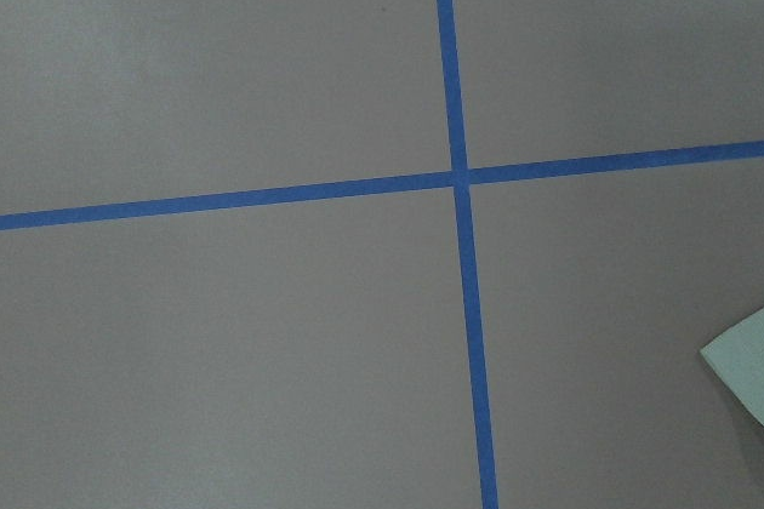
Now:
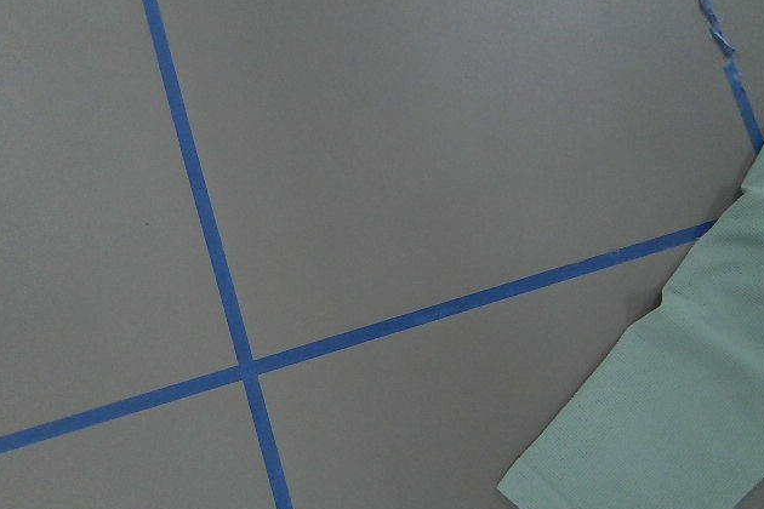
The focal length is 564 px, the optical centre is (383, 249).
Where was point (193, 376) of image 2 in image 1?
[406, 173]
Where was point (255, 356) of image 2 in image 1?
[469, 166]
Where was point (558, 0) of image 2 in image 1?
out of view
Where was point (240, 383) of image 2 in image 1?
[451, 189]
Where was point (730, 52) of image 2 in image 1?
out of view
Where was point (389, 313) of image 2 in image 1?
[622, 147]
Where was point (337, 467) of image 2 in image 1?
[535, 293]
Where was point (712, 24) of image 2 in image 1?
out of view
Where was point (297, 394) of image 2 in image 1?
[507, 212]
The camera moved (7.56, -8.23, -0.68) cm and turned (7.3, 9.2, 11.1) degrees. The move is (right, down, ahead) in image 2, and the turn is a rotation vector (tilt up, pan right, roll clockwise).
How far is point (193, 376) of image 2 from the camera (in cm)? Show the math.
Same point in image 1: (406, 173)
Lens distortion: small
Corrected for the turn = (406, 173) rotated by (-7.3, -9.2, -11.1) degrees = (308, 250)
Shift in y = 250 - 376 = -126 px
Pixels from centre = 250 - 249 = 1 px
Depth = (focal length × move down - pixels from centre × move ahead) / shift = (564 × (-8.23) - 1 × (-0.68)) / (-126) = (-4641.72 - (-0.68)) / (-126) = -4641.04 / (-126) = 36.8 cm
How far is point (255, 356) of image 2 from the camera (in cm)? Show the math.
Same point in image 1: (469, 166)
Lens distortion: small
Corrected for the turn = (469, 166) rotated by (-7.3, -9.2, -11.1) degrees = (367, 233)
Shift in y = 233 - 356 = -123 px
Pixels from centre = 233 - 249 = -16 px
Depth = (focal length × move down - pixels from centre × move ahead) / shift = (564 × (-8.23) - (-16) × (-0.68)) / (-123) = (-4641.72 - 10.88) / (-123) = -4652.6 / (-123) = 37.8 cm
